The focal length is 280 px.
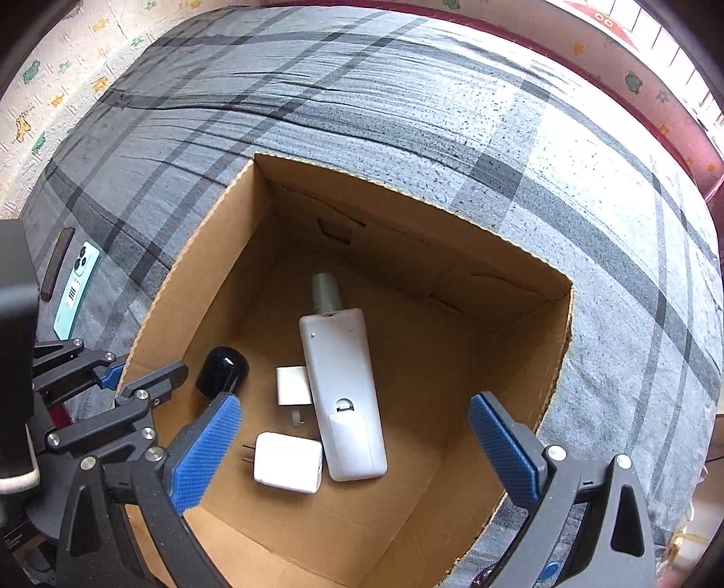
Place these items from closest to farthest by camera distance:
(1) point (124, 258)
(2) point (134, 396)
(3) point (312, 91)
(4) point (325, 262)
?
(2) point (134, 396) < (4) point (325, 262) < (1) point (124, 258) < (3) point (312, 91)

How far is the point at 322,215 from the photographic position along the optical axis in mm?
188

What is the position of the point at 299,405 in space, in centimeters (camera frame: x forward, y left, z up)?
(20.0, 4.3, -6.9)

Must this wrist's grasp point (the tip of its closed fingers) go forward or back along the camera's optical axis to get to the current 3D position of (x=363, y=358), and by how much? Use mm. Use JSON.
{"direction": "forward", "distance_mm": 62}

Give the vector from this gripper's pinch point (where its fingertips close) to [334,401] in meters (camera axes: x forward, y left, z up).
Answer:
(0.057, 0.017, -0.024)

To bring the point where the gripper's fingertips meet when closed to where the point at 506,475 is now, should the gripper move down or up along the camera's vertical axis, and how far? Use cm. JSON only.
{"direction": "down", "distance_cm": 1.7}

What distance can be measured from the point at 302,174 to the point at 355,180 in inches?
1.48

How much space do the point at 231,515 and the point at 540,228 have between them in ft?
1.389

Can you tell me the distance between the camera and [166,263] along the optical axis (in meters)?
0.263

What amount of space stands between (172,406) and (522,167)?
17.10 inches

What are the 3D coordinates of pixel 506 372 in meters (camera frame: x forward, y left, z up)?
(0.166, -0.100, -0.039)

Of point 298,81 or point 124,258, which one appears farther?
point 298,81

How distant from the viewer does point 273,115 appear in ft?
1.030

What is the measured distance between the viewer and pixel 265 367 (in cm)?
22.6

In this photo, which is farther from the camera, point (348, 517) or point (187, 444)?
point (348, 517)

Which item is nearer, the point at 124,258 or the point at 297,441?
the point at 297,441

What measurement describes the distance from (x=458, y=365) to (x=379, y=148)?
0.247 metres

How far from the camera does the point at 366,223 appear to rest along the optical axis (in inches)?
6.91

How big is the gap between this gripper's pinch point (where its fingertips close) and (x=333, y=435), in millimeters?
77

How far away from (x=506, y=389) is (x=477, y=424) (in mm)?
69

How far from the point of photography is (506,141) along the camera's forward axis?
0.272 m

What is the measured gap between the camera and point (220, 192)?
28.2cm

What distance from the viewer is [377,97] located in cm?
31.1

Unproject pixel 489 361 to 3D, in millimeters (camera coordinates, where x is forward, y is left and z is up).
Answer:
(208, -108, -39)

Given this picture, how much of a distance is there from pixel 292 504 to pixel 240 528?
6.7 centimetres

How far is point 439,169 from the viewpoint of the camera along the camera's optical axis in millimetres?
265

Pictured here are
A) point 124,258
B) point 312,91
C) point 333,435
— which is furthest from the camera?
point 312,91
